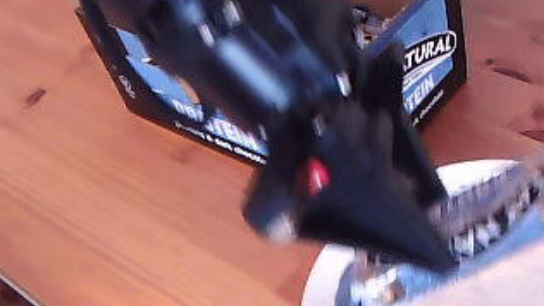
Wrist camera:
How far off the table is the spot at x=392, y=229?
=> Relative to the table, the height of the spot at x=392, y=229 is 0.143 m.
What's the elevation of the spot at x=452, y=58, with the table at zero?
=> The spot at x=452, y=58 is 0.034 m above the table.
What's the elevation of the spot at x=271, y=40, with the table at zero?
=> Relative to the table, the height of the spot at x=271, y=40 is 0.210 m.
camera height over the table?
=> The lens's height over the table is 0.367 m.
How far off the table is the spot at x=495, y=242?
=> Relative to the table, the height of the spot at x=495, y=242 is 0.117 m.
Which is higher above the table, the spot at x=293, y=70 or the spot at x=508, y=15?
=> The one that's higher is the spot at x=293, y=70.
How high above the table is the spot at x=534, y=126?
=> The spot at x=534, y=126 is 0.000 m above the table.
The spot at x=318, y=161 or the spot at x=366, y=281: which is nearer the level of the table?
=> Of the spot at x=318, y=161 and the spot at x=366, y=281, the spot at x=366, y=281 is lower.
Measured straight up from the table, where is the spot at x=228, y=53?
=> Relative to the table, the height of the spot at x=228, y=53 is 0.211 m.
